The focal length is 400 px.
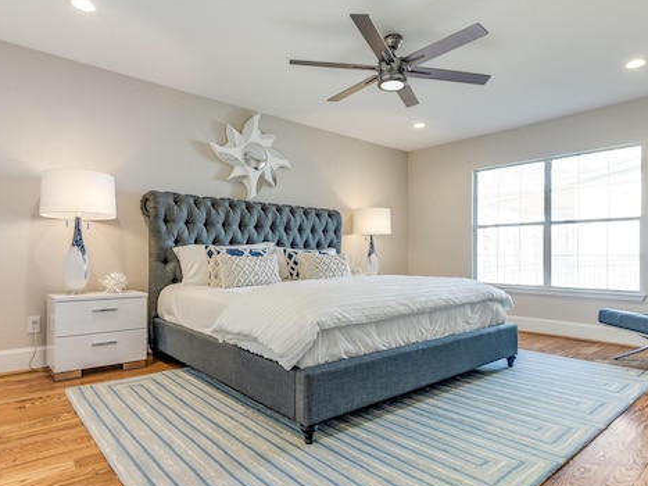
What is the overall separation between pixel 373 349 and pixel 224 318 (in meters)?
0.92

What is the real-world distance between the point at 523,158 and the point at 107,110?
457 cm

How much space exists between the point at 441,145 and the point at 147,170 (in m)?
3.99

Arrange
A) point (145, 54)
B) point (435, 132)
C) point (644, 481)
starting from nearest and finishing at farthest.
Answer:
point (644, 481)
point (145, 54)
point (435, 132)

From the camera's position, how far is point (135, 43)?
10.3 feet

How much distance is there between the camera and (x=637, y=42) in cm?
297

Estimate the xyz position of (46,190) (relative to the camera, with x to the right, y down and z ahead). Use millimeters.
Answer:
(-1991, -369, 2979)

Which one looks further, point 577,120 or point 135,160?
point 577,120

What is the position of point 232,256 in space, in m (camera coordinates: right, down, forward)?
(-0.77, 0.12, 3.44)

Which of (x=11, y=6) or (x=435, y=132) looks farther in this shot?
(x=435, y=132)

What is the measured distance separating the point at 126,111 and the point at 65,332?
197cm

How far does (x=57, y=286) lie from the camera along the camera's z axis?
3.33 m

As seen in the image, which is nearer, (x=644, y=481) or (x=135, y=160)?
(x=644, y=481)

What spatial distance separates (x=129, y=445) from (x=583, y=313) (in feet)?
15.0

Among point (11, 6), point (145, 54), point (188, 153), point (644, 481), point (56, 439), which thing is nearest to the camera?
point (644, 481)

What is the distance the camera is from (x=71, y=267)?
3.15 meters

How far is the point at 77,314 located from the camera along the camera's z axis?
300cm

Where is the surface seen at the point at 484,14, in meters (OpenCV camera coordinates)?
(1.07, -1.51, 2.67)

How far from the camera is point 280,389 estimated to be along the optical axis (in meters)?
2.03

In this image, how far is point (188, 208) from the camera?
3802 millimetres

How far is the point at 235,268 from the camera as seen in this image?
3.32 meters

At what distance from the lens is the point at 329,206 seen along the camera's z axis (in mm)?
5230

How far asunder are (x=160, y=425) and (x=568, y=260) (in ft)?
15.0
